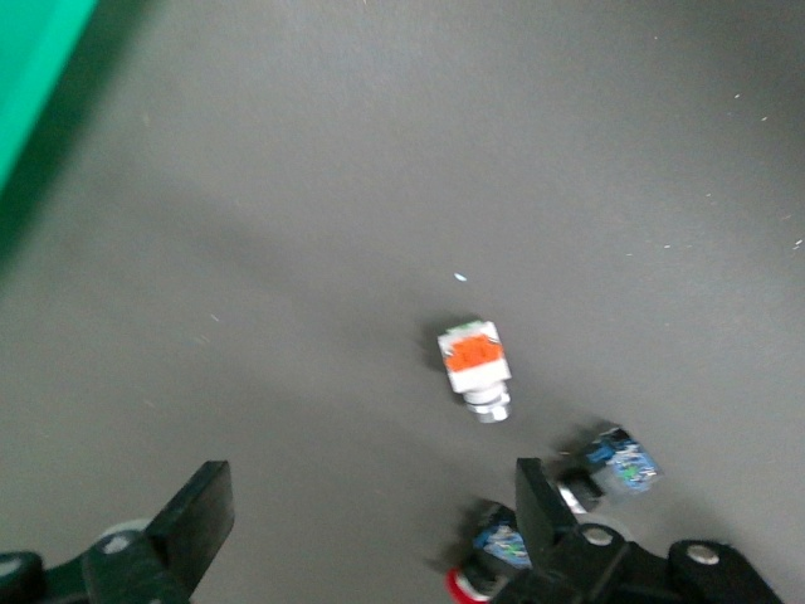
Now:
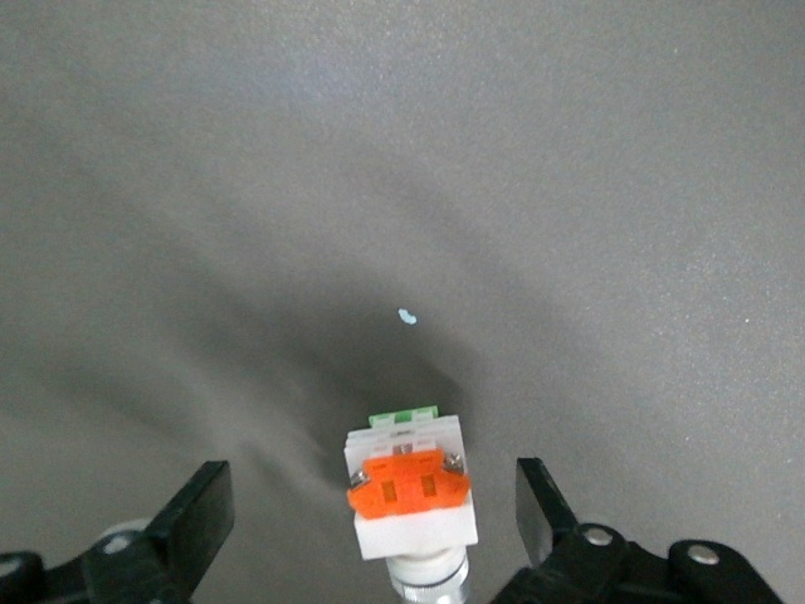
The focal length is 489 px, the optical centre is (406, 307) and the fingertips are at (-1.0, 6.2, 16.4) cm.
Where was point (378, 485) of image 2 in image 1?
[459, 354]
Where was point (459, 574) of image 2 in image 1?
[502, 398]
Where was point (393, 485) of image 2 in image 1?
[465, 354]
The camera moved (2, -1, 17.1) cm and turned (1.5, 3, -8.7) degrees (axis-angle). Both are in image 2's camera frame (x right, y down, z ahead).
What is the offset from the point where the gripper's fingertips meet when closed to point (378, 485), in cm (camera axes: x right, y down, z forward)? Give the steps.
Match in image 1: (459, 354)
Lens distortion: small
Corrected for the turn = (459, 354) rotated by (-1.5, -3, 8.7) degrees = (425, 372)
Parallax in y = 372 − 485 = -113 px
Pixels from centre = 372 − 307 = 65 px
Depth = (focal length × move down − pixels from centre × move ahead) ÷ parallax = (489 × (-1) − 65 × 17.1) ÷ (-113) = (-489 − 1111.5) ÷ (-113) = -1600.5 ÷ (-113) = 14.2 cm
Right of the camera = (x − centre x) × depth ÷ focal length = (378 − 406) × 14.2 ÷ 489 = -0.8 cm
Down from the camera = (y − centre y) × depth ÷ focal length = (485 − 307) × 14.2 ÷ 489 = 5.2 cm
Offset = (right, down, depth) − fingertips = (-0.8, 5.2, 14.2) − (-1.0, 6.2, 16.4) = (0.2, -1.0, -2.2) cm
Between the fingers? maybe
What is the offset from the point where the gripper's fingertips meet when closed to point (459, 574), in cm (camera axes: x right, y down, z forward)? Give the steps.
Match in image 1: (502, 398)
Lens distortion: small
Corrected for the turn = (502, 398) rotated by (-1.5, -3, 8.7) degrees = (460, 422)
Parallax in y = 422 − 574 = -152 px
Pixels from centre = 422 − 307 = 115 px
Depth = (focal length × move down − pixels from centre × move ahead) ÷ parallax = (489 × (-1) − 115 × 17.1) ÷ (-152) = (-489 − 1966.5) ÷ (-152) = -2455.5 ÷ (-152) = 16.2 cm
Right of the camera = (x − centre x) × depth ÷ focal length = (459 − 406) × 16.2 ÷ 489 = 1.8 cm
Down from the camera = (y − centre y) × depth ÷ focal length = (574 − 307) × 16.2 ÷ 489 = 8.8 cm
Offset = (right, down, depth) − fingertips = (1.8, 8.8, 16.2) − (-1.0, 6.2, 16.4) = (2.8, 2.6, -0.2) cm
Between the fingers? no
